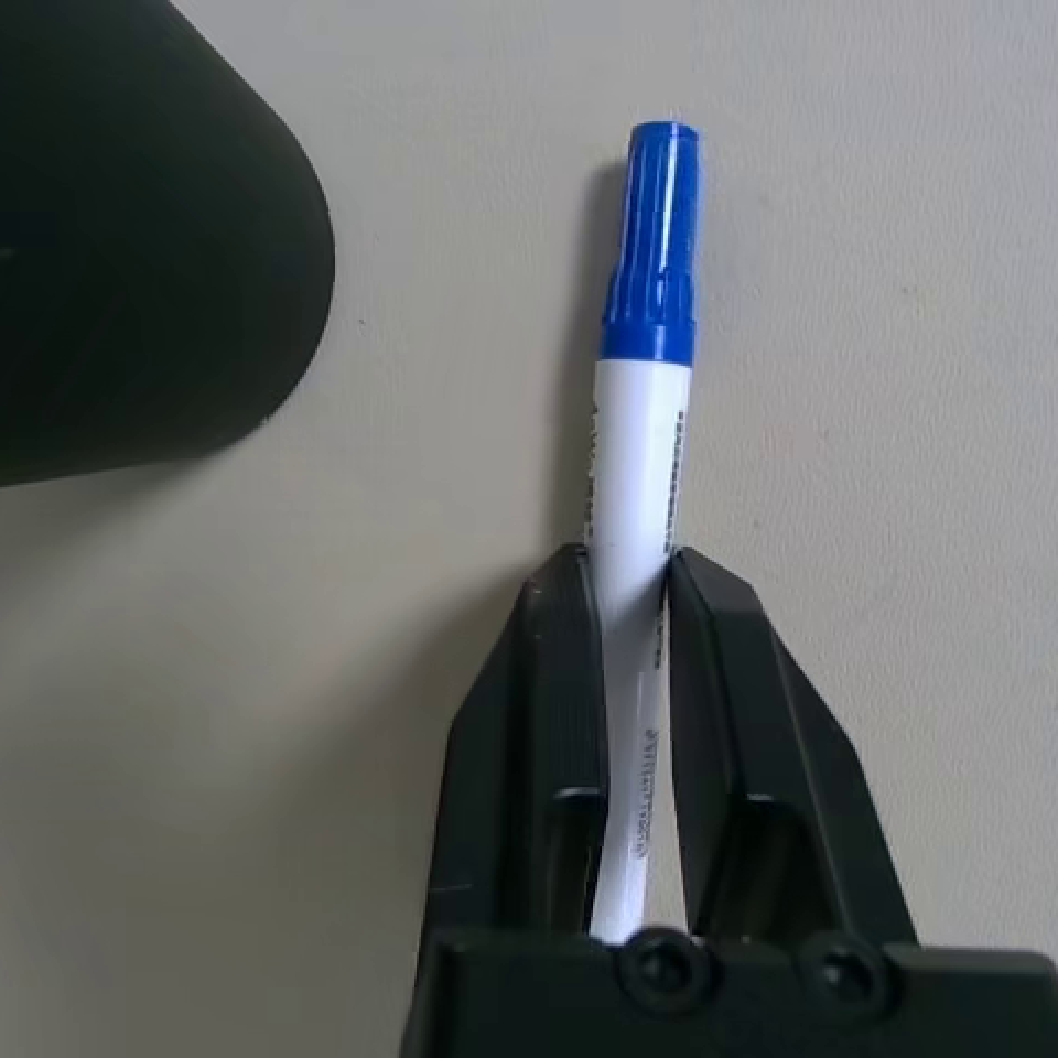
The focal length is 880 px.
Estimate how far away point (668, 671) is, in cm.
13.1
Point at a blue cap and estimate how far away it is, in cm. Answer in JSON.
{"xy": [649, 325], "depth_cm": 12.5}
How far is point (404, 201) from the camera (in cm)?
13.3
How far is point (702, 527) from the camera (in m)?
0.13
